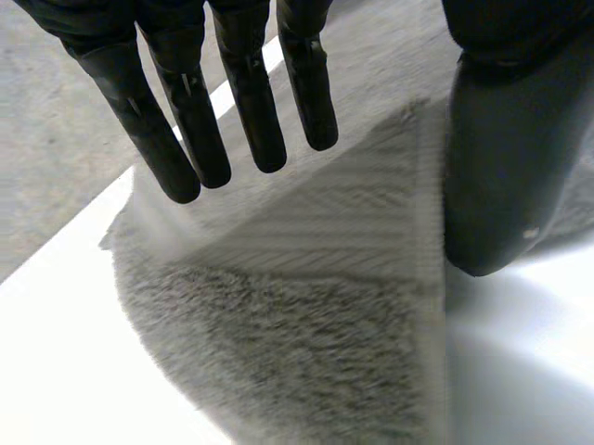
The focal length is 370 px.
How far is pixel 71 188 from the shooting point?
0.56 metres

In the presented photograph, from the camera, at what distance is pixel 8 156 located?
0.51 meters

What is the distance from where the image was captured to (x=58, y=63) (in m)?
0.52

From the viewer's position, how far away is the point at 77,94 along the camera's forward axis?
0.54 metres

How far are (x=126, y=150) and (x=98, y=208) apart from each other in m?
0.12

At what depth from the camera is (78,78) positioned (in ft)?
1.76

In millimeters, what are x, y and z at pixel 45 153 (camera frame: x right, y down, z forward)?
(-373, -107, 532)

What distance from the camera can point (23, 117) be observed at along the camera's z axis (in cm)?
51.0

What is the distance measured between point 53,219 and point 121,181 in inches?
4.63

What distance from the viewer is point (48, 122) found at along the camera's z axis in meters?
0.53

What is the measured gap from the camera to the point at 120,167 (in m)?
0.59

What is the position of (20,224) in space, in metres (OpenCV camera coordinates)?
(-0.410, -0.001, 0.534)
